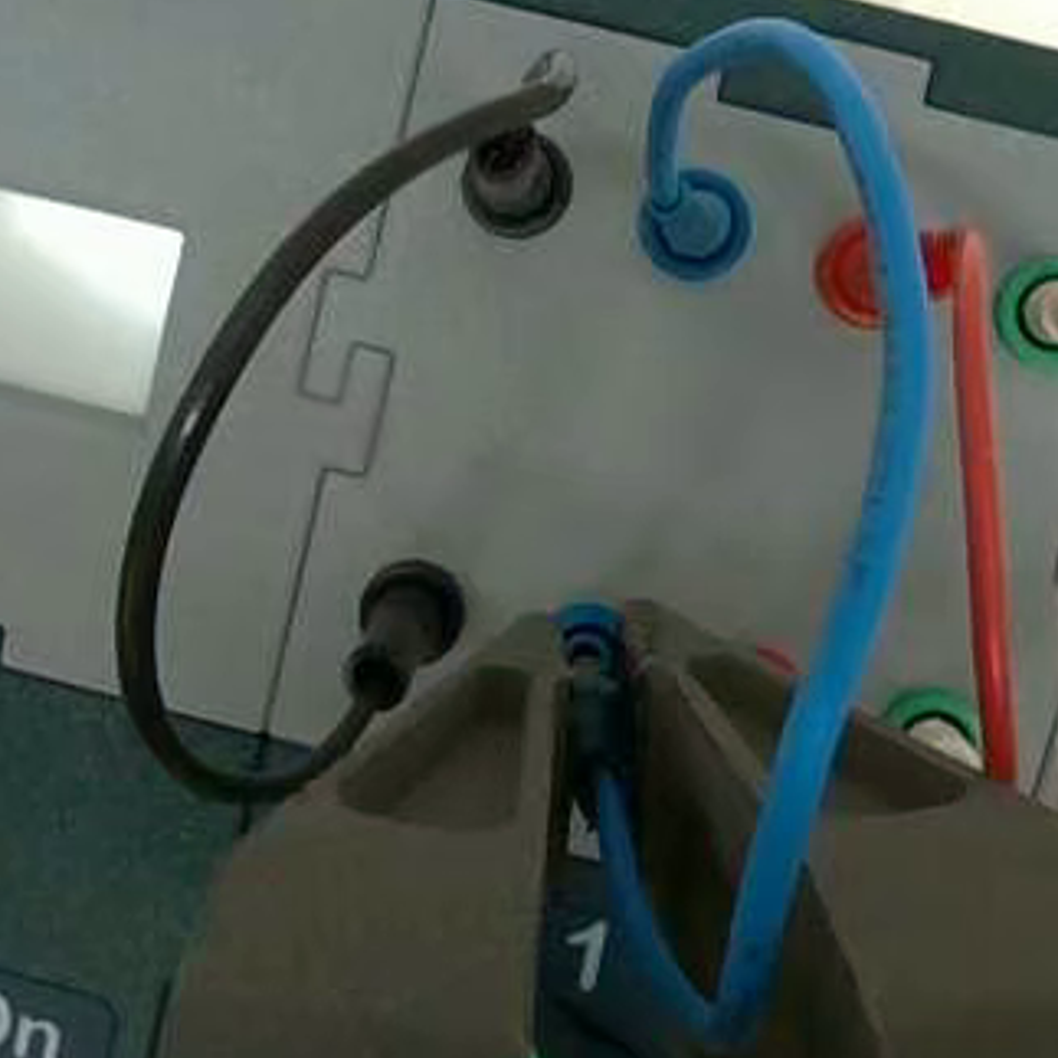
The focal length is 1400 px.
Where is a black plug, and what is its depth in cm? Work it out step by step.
Position in the image: (411, 607)
Endpoints: (367, 703), (434, 568)
Size in the image = √((434 - 367)² + (703 - 568)²) = 151 px
Actual size ≈ 1.9 cm
Depth = focal length × actual size / size in the image = 1400 × 1.9 / 151 = 17.6 cm
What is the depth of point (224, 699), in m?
0.184
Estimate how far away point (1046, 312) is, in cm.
16.8
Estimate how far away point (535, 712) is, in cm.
10.7
